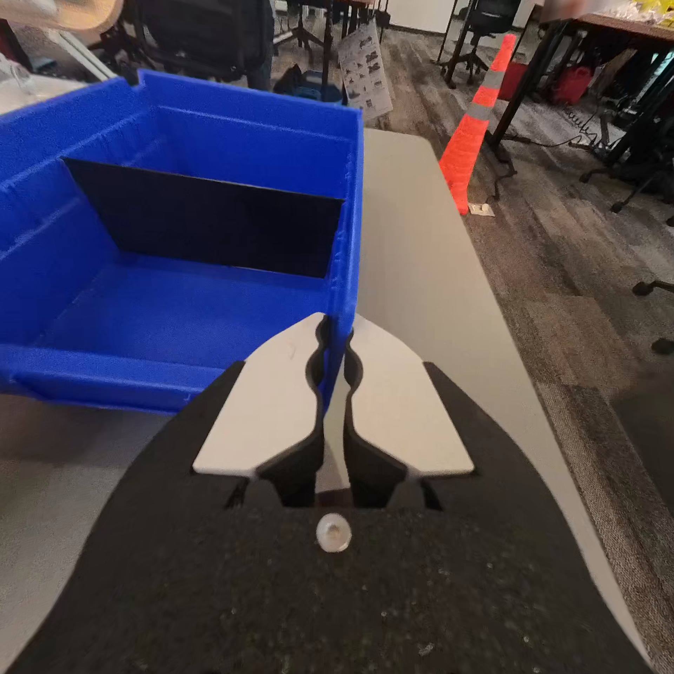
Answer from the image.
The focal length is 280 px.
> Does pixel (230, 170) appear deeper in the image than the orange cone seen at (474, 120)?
no
